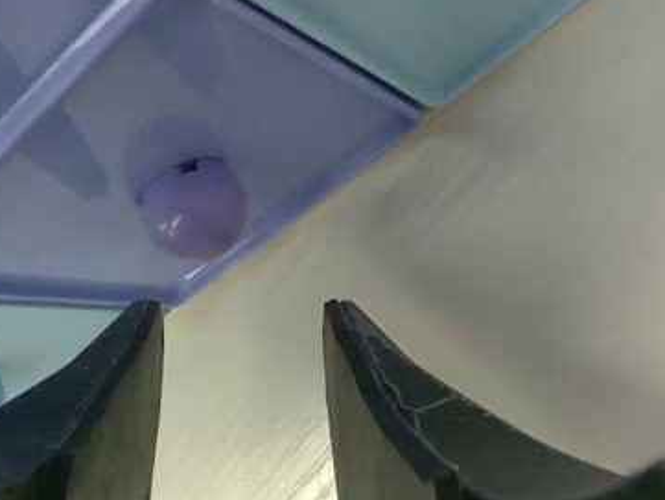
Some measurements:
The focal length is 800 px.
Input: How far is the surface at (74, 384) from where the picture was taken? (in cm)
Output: 9.8 cm
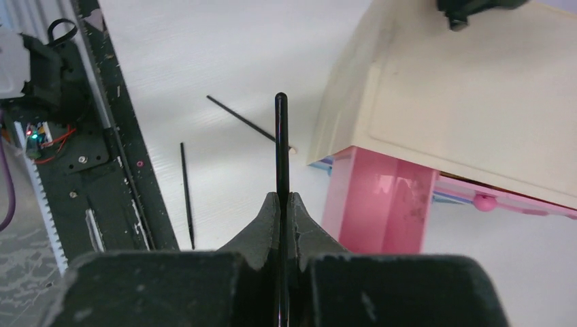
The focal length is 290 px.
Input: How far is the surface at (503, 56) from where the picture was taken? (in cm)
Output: 24.9 cm
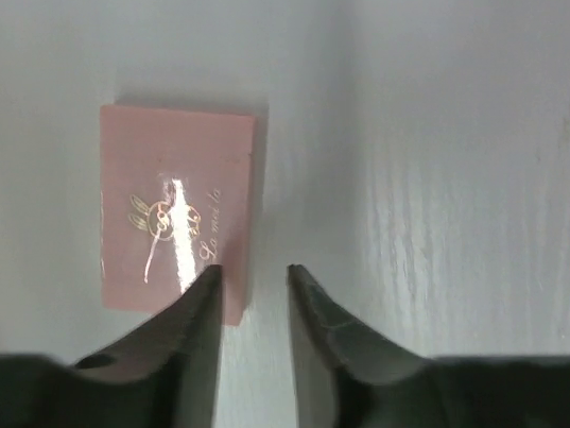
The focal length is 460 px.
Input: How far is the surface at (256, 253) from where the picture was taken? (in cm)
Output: 16.6 cm
